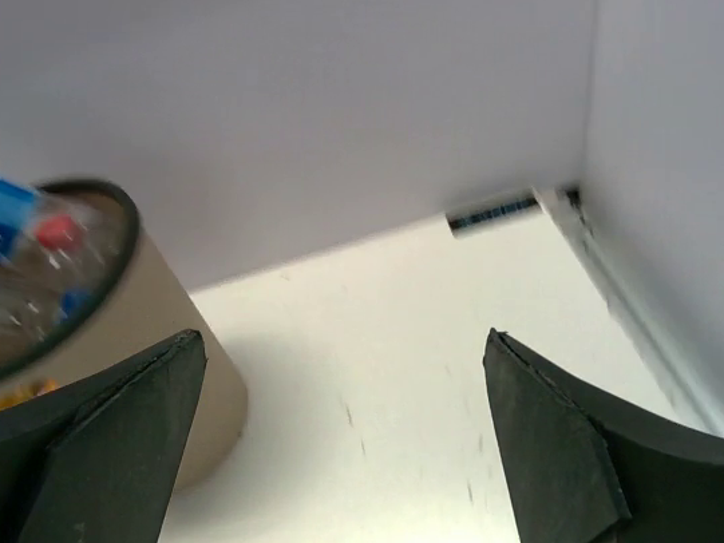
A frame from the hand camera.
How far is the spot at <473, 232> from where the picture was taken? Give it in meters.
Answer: 0.620 meters
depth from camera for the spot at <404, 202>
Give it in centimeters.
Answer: 63.3 centimeters
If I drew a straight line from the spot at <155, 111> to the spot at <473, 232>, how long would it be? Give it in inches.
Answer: 14.3 inches
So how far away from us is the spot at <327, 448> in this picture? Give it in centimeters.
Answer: 48.4 centimeters
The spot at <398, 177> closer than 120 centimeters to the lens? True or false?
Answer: true
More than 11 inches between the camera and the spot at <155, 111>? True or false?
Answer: true
